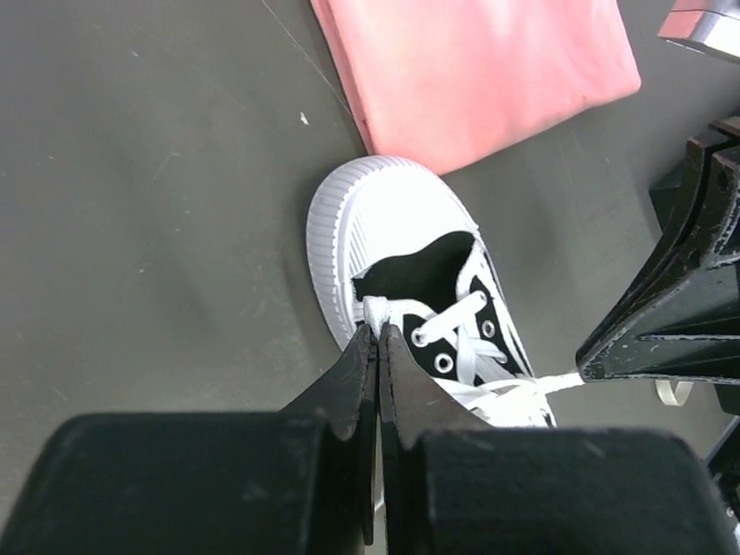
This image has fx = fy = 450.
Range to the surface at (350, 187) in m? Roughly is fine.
Approx. 0.20 metres.
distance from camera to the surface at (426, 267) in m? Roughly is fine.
Approx. 0.22 metres.
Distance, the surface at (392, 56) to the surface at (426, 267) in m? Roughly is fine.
Approx. 0.11 metres.
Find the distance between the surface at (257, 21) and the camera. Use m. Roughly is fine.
Approx. 0.21 metres.
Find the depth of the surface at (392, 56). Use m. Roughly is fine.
Approx. 0.24 metres.
